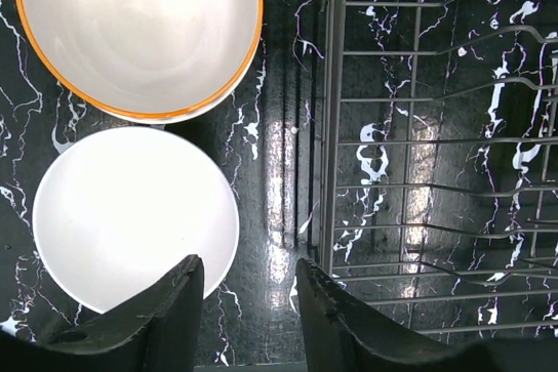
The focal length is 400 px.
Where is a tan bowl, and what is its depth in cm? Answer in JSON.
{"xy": [154, 41], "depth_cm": 24.9}
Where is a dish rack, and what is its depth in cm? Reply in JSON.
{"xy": [447, 225], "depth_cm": 32.5}
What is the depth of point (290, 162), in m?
0.30
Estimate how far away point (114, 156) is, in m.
0.25
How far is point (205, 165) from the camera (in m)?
0.24
